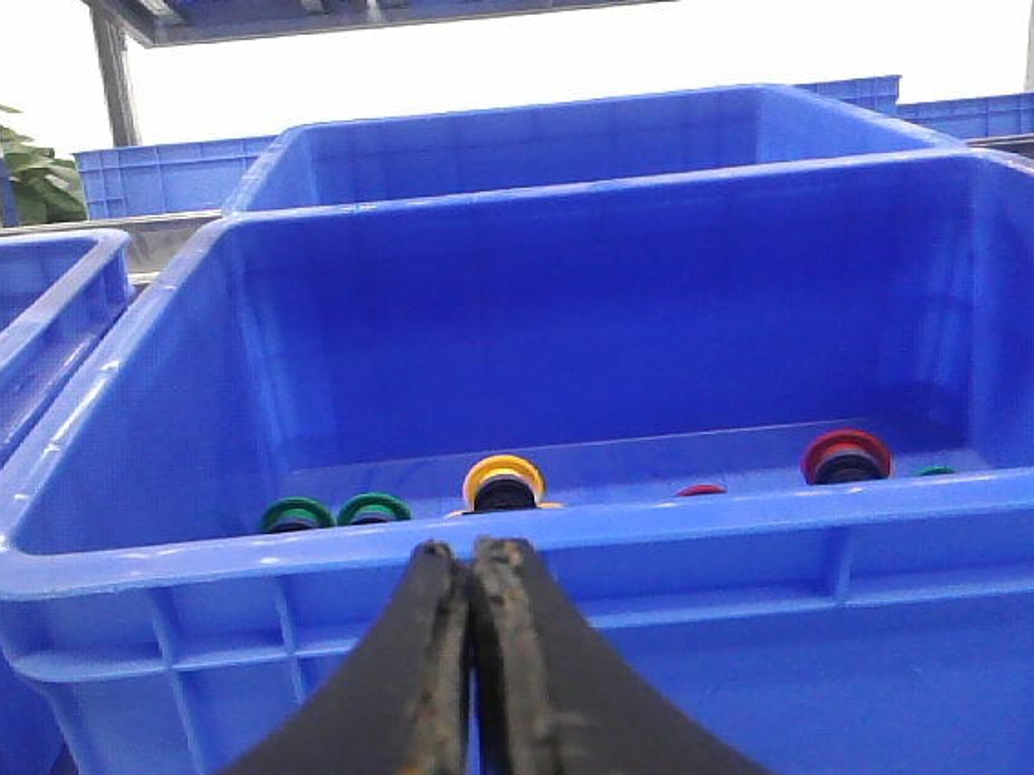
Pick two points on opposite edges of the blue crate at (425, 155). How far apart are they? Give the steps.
True span ≈ 42.6 cm
Edges: (251, 172), (874, 116)
Span in pixels = √((874 - 251)² + (172 - 116)²) = 626 px
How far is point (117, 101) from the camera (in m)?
1.926
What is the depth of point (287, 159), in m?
0.689
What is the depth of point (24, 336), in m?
0.351
